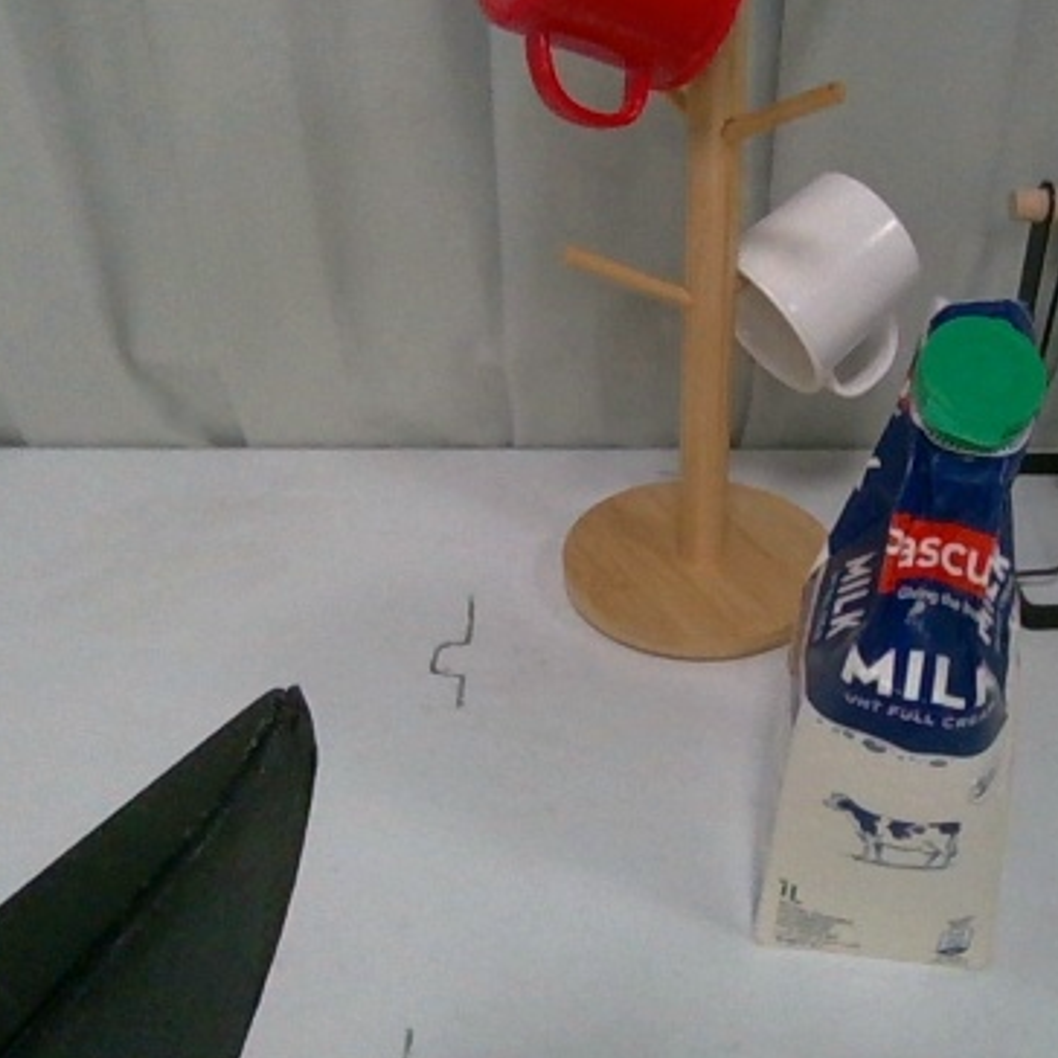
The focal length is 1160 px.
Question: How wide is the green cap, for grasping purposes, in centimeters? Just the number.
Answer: 3

